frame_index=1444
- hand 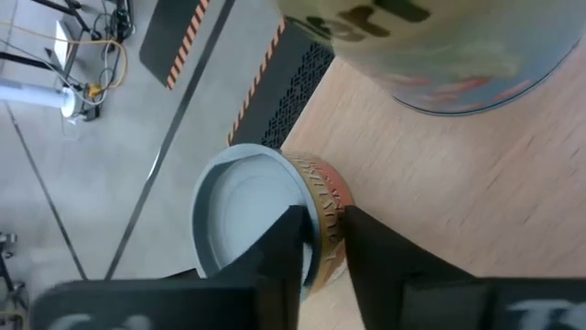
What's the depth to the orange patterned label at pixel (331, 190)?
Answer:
0.3ft
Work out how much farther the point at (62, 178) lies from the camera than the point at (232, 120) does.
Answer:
3.6ft
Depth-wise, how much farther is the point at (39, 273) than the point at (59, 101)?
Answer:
1.6ft
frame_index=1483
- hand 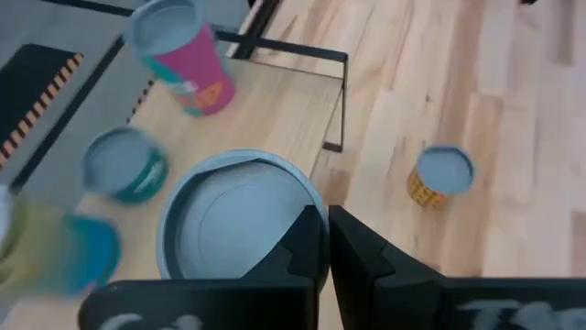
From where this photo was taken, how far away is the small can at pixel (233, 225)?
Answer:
0.4ft
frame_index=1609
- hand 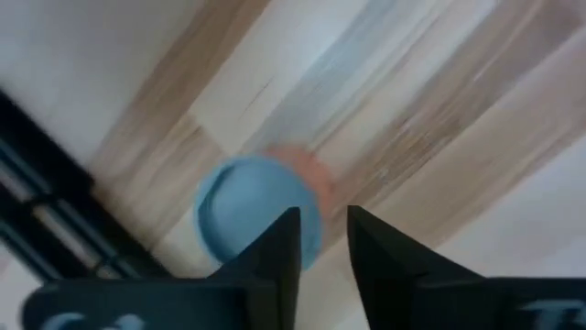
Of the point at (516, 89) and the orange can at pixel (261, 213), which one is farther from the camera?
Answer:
the point at (516, 89)
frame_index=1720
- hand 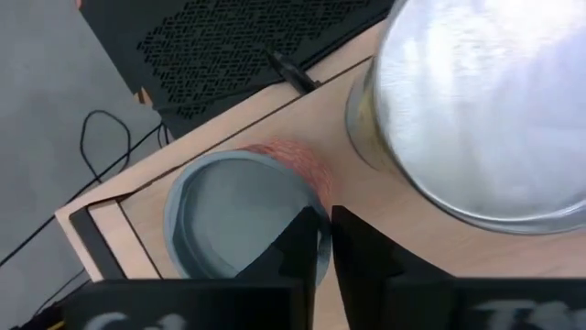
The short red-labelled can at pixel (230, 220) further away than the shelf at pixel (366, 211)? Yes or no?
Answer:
no
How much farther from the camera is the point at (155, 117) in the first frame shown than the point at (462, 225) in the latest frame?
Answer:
5.5ft
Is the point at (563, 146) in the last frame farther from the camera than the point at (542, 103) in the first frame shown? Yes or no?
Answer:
no
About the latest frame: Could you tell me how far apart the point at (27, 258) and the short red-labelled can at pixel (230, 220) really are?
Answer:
5.2ft
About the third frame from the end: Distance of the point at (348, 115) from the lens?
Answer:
1.5ft
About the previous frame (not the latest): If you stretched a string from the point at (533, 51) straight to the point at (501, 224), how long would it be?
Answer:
0.3ft
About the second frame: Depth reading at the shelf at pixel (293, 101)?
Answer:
0.9ft
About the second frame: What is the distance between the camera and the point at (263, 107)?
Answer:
0.9ft
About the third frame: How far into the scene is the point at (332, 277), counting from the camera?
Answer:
0.6ft
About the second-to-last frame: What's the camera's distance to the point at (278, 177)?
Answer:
0.4ft
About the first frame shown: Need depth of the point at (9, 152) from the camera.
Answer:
10.8ft
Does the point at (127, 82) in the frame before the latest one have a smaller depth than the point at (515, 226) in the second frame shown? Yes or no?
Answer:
yes
